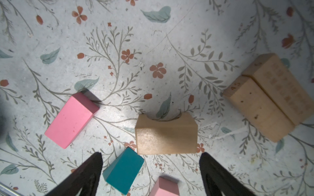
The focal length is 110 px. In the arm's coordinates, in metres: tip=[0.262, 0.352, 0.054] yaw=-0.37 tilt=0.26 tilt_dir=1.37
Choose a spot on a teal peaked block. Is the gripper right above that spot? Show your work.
Teal peaked block: pixel (123, 171)
Spot straight below the gripper: (150, 147)
Error right in the picture ~ -0.033 m
Error up in the picture ~ -0.041 m
Picture right, in the arm's axes = (cos(yaw), sin(yaw)) = (cos(-0.37), sin(-0.37)) = (0.932, -0.362)
Picture up, in the arm's axes = (-sin(yaw), cos(yaw)) = (0.362, 0.932)
Move = error right * picture right + error up * picture up = -0.033 * (0.932, -0.362) + (-0.041) * (0.362, 0.932) = (-0.046, -0.026) m
New position = tip + move = (0.262, 0.352) + (-0.046, -0.026) = (0.216, 0.326) m
Length of the move = sqrt((-0.046)**2 + (-0.026)**2) = 0.053 m
Lined up (within 0.02 m)? 0.053 >= 0.02, so no
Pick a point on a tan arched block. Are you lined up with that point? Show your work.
Tan arched block: pixel (166, 134)
Spot straight below the gripper: (150, 147)
Error right in the picture ~ 0.015 m
Error up in the picture ~ 0.013 m
Picture right, in the arm's axes = (cos(yaw), sin(yaw)) = (cos(-0.37), sin(-0.37)) = (0.932, -0.362)
Picture up, in the arm's axes = (-sin(yaw), cos(yaw)) = (0.362, 0.932)
Move = error right * picture right + error up * picture up = 0.015 * (0.932, -0.362) + 0.013 * (0.362, 0.932) = (0.019, 0.007) m
New position = tip + move = (0.262, 0.352) + (0.019, 0.007) = (0.281, 0.359) m
Length of the move = sqrt(0.019**2 + 0.007**2) = 0.02025 m
Lined up (within 0.02 m)? 0.02025 >= 0.02, so no
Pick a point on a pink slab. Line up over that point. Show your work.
Pink slab: pixel (164, 187)
Spot straight below the gripper: (150, 147)
Error right in the picture ~ 0.017 m
Error up in the picture ~ -0.069 m
Picture right, in the arm's axes = (cos(yaw), sin(yaw)) = (cos(-0.37), sin(-0.37)) = (0.932, -0.362)
Picture up, in the arm's axes = (-sin(yaw), cos(yaw)) = (0.362, 0.932)
Move = error right * picture right + error up * picture up = 0.017 * (0.932, -0.362) + (-0.069) * (0.362, 0.932) = (-0.009, -0.070) m
New position = tip + move = (0.262, 0.352) + (-0.009, -0.070) = (0.253, 0.282) m
Length of the move = sqrt((-0.009)**2 + (-0.070)**2) = 0.071 m
Lined up before the move (within 0.02 m)? 0.071 >= 0.02, so no
